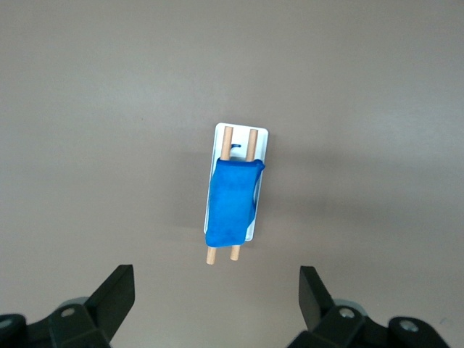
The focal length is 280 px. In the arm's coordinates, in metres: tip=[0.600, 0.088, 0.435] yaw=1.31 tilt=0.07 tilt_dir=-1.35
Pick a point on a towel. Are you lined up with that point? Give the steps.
Towel: at (232, 203)
Going straight down, the gripper lands at: (239, 191)
Offset right in the image ≈ -0.013 m
Offset up in the image ≈ -0.019 m
Image right, in the arm's axes = (cos(yaw), sin(yaw)) = (cos(1.31), sin(1.31)) = (0.258, 0.966)
Image up, in the arm's axes = (-sin(yaw), cos(yaw)) = (-0.966, 0.258)
Move = offset right × image right + offset up × image up = -0.013 × (0.258, 0.966) + (-0.019) × (-0.966, 0.258) = (0.015, -0.017) m
New position = tip + move = (0.600, 0.088) + (0.015, -0.017) = (0.615, 0.071) m
Distance to move = √(0.015² + (-0.017)²) = 0.023 m
Lined up (within 0.02 m)? 0.023 ≥ 0.02, so no
